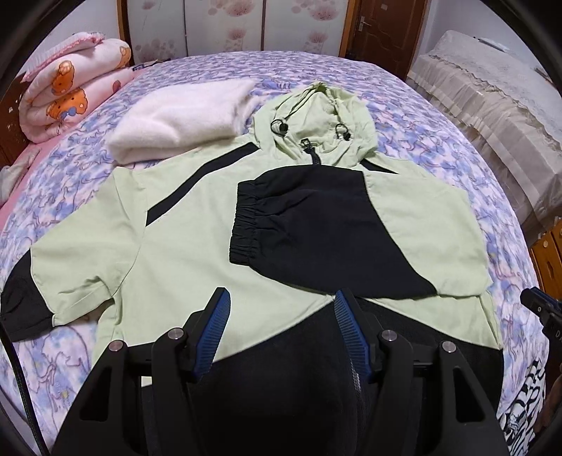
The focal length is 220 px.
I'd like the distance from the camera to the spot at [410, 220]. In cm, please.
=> 27.9 centimeters
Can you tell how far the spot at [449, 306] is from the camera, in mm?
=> 212 millimeters
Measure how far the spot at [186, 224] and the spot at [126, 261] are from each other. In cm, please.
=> 8.9 centimeters
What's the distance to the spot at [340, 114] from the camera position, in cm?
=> 37.5 centimeters
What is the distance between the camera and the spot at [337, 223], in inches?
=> 10.1 inches
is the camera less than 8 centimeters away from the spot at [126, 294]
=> No
